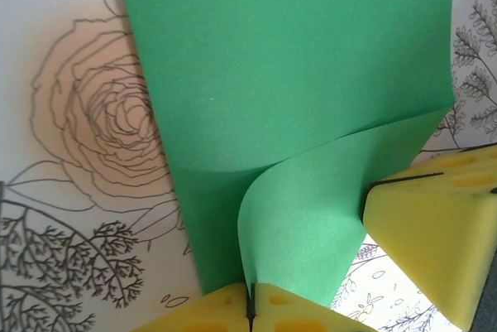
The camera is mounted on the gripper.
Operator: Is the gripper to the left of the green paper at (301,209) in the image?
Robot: yes
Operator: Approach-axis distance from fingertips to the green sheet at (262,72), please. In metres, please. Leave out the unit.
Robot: 0.011
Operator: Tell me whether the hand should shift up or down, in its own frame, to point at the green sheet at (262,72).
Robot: up
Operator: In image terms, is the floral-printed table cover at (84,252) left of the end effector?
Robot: yes
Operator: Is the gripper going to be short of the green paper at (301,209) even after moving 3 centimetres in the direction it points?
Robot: no
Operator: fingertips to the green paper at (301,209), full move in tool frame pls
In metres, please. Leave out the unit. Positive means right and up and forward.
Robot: 0.015, 0.023, 0.012
